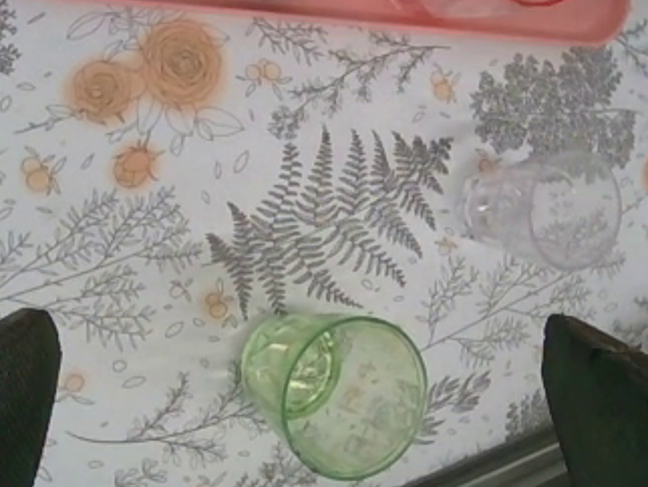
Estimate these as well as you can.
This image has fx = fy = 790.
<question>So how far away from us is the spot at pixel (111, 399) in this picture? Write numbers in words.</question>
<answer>three hundred eighty-two millimetres</answer>
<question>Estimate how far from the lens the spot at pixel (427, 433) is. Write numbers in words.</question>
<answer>four hundred sixty-four millimetres</answer>
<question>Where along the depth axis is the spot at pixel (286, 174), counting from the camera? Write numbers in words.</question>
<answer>four hundred fifteen millimetres</answer>
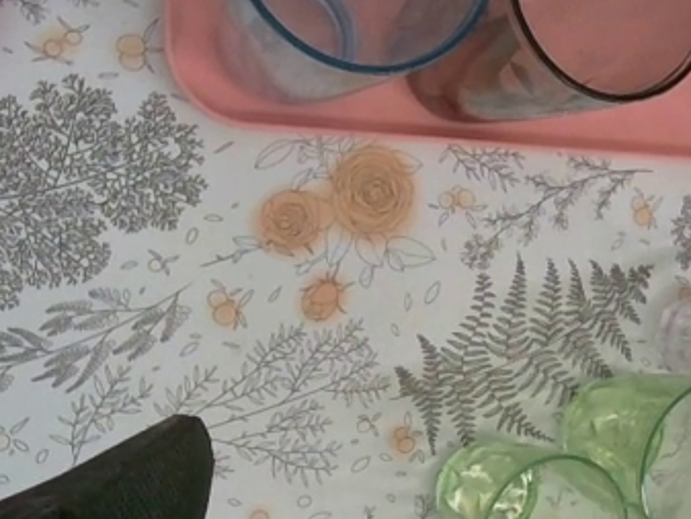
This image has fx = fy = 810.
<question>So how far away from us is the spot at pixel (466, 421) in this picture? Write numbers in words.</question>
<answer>four hundred three millimetres</answer>
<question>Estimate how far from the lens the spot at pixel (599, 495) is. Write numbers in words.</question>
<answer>three hundred fifty millimetres</answer>
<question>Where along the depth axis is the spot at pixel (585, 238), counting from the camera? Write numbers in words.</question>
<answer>four hundred twenty millimetres</answer>
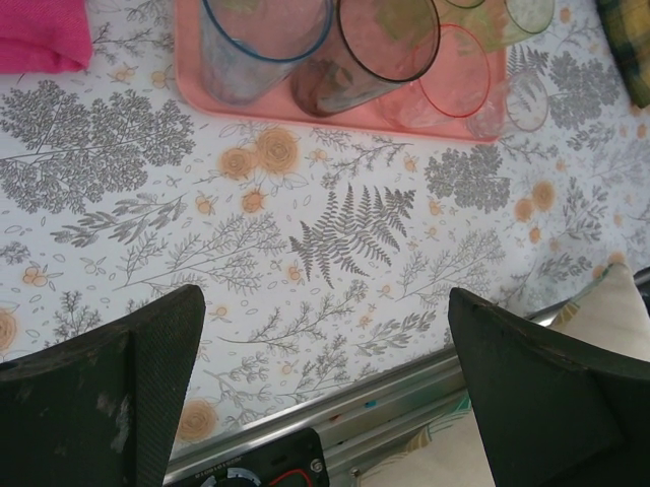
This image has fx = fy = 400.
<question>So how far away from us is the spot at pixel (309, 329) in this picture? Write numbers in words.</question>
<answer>four hundred six millimetres</answer>
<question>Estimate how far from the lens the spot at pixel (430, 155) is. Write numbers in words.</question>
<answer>four hundred fifty-seven millimetres</answer>
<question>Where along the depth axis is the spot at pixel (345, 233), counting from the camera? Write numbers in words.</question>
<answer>four hundred nineteen millimetres</answer>
